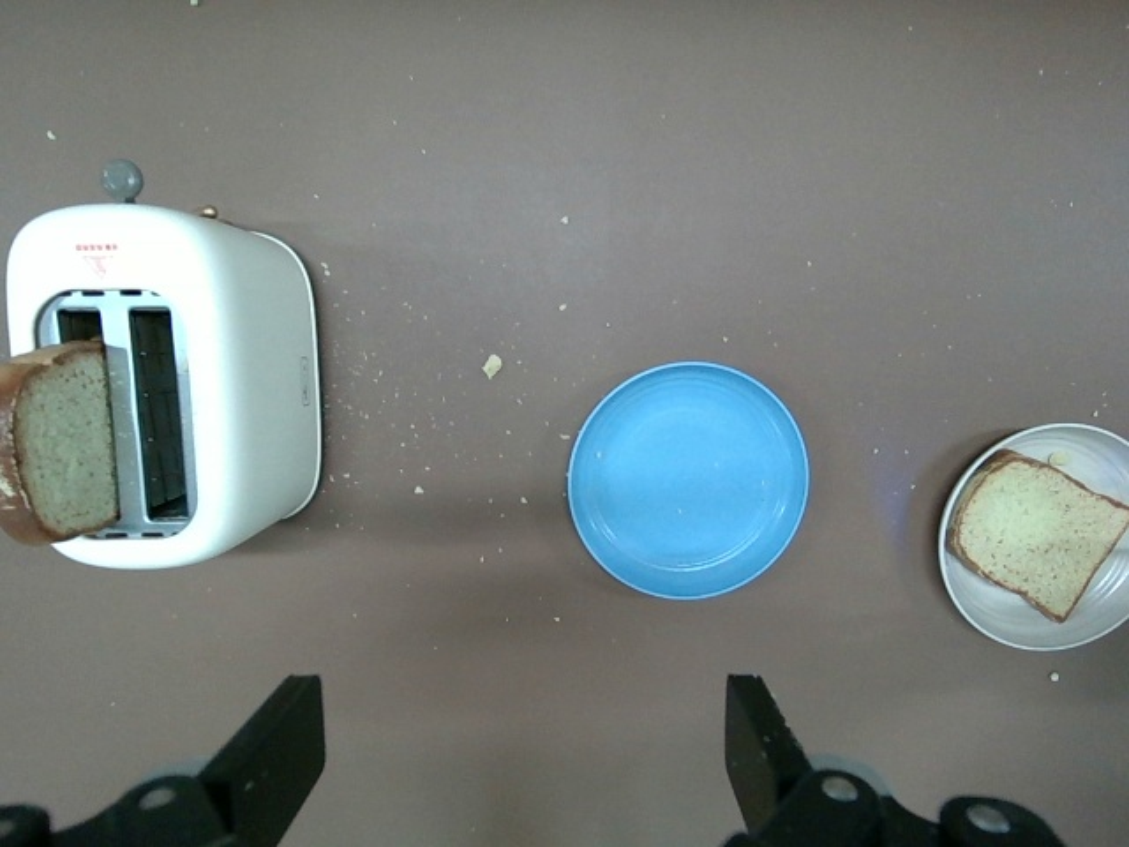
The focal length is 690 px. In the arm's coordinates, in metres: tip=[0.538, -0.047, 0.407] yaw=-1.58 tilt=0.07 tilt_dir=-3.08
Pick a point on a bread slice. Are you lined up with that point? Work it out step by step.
Bread slice: pixel (57, 431)
Spot straight below the gripper: (555, 427)
Error right in the image ~ -0.264 m
Error up in the image ~ 0.037 m
Image right, in the arm's axes = (cos(yaw), sin(yaw)) = (cos(-1.58), sin(-1.58)) = (-0.009, -1.000)
Image up, in the arm's axes = (-sin(yaw), cos(yaw)) = (1.000, -0.009)
Move = error right * image right + error up * image up = -0.264 * (-0.009, -1.000) + 0.037 * (1.000, -0.009) = (0.039, 0.264) m
New position = tip + move = (0.538, -0.047) + (0.039, 0.264) = (0.577, 0.217) m
Length of the move = sqrt(0.039**2 + 0.264**2) = 0.267 m
Lined up (within 0.02 m)? 0.267 >= 0.02, so no
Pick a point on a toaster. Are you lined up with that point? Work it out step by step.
Toaster: pixel (198, 304)
Spot straight below the gripper: (555, 427)
Error right in the image ~ -0.206 m
Error up in the image ~ 0.103 m
Image right, in the arm's axes = (cos(yaw), sin(yaw)) = (cos(-1.58), sin(-1.58)) = (-0.009, -1.000)
Image up, in the arm's axes = (-sin(yaw), cos(yaw)) = (1.000, -0.009)
Move = error right * image right + error up * image up = -0.206 * (-0.009, -1.000) + 0.103 * (1.000, -0.009) = (0.105, 0.205) m
New position = tip + move = (0.538, -0.047) + (0.105, 0.205) = (0.643, 0.158) m
Length of the move = sqrt(0.105**2 + 0.205**2) = 0.230 m
Lined up (within 0.02 m)? 0.230 >= 0.02, so no
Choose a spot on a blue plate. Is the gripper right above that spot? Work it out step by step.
Blue plate: pixel (688, 468)
Spot straight below the gripper: (555, 427)
Error right in the image ~ 0.111 m
Error up in the image ~ -0.036 m
Image right, in the arm's axes = (cos(yaw), sin(yaw)) = (cos(-1.58), sin(-1.58)) = (-0.009, -1.000)
Image up, in the arm's axes = (-sin(yaw), cos(yaw)) = (1.000, -0.009)
Move = error right * image right + error up * image up = 0.111 * (-0.009, -1.000) + (-0.036) * (1.000, -0.009) = (-0.037, -0.111) m
New position = tip + move = (0.538, -0.047) + (-0.037, -0.111) = (0.501, -0.158) m
Length of the move = sqrt((-0.037)**2 + (-0.111)**2) = 0.117 m
Lined up (within 0.02 m)? 0.117 >= 0.02, so no
